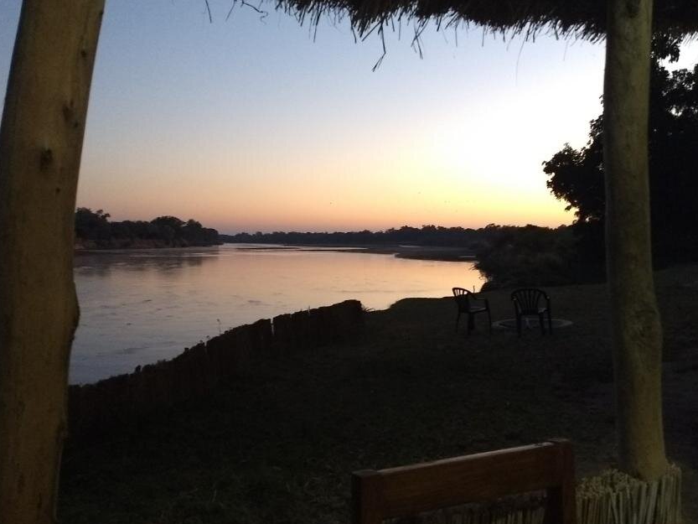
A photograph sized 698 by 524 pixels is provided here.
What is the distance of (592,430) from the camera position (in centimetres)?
541

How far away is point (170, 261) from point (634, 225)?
2083 inches

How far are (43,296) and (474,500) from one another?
112 cm

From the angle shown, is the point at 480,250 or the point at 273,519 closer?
the point at 273,519

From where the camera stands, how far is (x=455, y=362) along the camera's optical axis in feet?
28.1

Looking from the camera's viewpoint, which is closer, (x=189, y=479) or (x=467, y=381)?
(x=189, y=479)

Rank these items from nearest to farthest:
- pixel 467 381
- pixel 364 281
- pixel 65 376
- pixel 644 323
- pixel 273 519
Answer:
pixel 65 376 → pixel 644 323 → pixel 273 519 → pixel 467 381 → pixel 364 281

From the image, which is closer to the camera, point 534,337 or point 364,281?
point 534,337

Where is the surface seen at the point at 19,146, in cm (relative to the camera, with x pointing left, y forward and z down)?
(78, 174, -27)

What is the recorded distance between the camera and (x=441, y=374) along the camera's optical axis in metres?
7.91

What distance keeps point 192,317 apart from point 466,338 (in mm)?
9221

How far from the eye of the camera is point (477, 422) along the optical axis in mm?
5842

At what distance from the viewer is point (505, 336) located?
1032 centimetres

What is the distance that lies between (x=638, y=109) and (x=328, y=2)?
71.1 inches

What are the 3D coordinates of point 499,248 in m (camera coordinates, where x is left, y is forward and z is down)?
(-7.73, 36.76, -0.68)

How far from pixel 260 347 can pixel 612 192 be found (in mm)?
6655

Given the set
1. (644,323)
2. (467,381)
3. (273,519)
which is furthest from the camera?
(467,381)

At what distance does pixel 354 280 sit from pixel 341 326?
85.3ft

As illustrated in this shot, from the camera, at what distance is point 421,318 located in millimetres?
13925

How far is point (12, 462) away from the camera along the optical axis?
1732mm

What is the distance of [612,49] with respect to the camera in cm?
296

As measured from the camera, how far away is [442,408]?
6364mm

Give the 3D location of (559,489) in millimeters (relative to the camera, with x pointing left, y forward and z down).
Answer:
(-515, 1733, 556)
